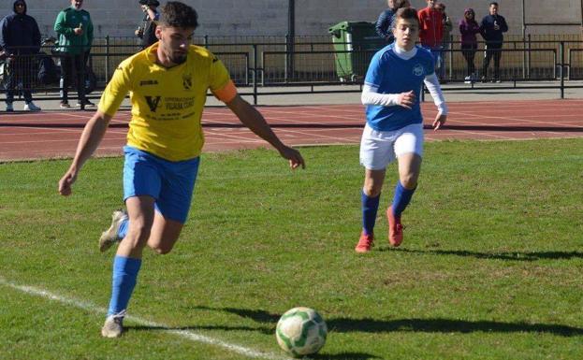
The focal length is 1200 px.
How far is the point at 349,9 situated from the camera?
37906 millimetres

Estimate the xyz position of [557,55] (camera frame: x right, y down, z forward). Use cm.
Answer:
(640, -300, 2886)

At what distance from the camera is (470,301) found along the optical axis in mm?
7660

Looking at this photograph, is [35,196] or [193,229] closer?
[193,229]

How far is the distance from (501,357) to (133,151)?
249 cm

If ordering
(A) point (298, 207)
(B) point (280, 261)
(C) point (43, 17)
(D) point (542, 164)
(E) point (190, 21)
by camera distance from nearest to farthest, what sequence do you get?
(E) point (190, 21), (B) point (280, 261), (A) point (298, 207), (D) point (542, 164), (C) point (43, 17)

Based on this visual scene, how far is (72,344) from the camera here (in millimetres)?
6613

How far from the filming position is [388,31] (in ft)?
73.3

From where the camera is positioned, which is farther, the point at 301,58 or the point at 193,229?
the point at 301,58

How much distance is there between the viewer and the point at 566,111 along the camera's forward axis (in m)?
22.7

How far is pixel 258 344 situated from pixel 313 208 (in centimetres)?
499

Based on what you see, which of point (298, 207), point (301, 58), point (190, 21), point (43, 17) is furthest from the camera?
point (43, 17)

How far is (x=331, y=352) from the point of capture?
6.45 meters

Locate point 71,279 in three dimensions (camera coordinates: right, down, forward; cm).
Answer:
(-153, 69, 834)

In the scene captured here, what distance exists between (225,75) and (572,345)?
2.60m

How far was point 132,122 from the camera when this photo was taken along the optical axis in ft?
23.9

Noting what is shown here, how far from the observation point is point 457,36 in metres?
37.2

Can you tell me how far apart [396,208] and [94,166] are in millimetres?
5926

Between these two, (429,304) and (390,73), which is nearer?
(429,304)

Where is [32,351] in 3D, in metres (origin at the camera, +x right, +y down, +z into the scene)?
(-1.41, 0.93, 6.49)

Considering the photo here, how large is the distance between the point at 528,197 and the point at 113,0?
24.7 metres

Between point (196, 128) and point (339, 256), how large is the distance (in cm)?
234

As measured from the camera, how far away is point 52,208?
11.6 metres
